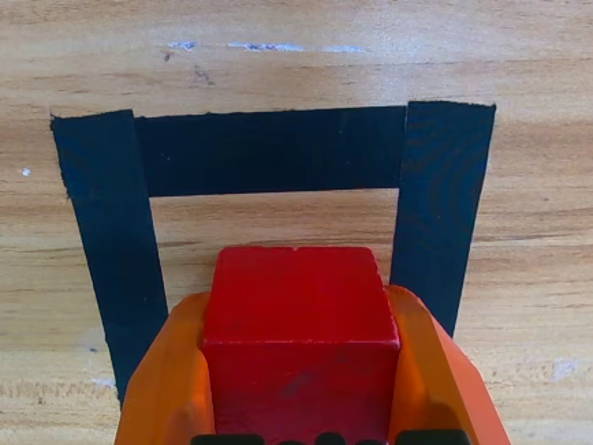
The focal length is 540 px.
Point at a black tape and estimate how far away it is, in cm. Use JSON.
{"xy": [448, 133], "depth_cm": 12.4}
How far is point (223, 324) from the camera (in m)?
0.11
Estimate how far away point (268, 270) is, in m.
0.12
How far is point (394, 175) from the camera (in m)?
0.13
